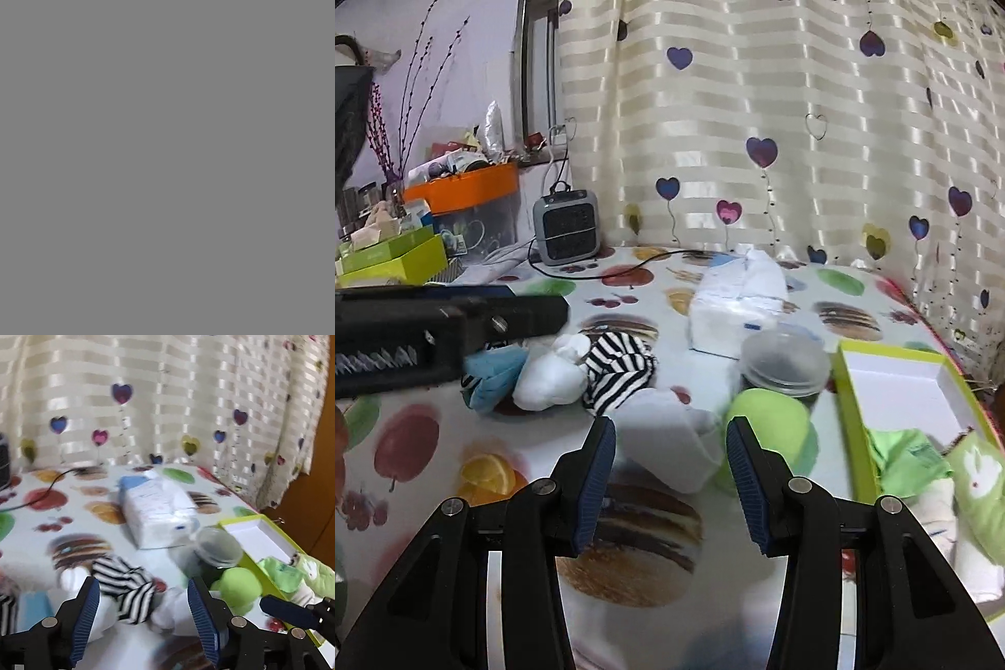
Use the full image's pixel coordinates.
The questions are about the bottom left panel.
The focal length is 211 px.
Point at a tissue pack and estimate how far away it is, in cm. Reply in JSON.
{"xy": [160, 507], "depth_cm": 30.0}
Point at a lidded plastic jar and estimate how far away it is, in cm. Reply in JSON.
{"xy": [218, 549], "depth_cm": 25.9}
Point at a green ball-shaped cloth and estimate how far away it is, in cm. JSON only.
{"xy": [240, 587], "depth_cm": 21.0}
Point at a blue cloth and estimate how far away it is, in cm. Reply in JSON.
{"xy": [35, 607], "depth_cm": 18.8}
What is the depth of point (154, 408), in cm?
52.8
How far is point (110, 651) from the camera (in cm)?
19.1
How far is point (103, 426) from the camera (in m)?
0.525
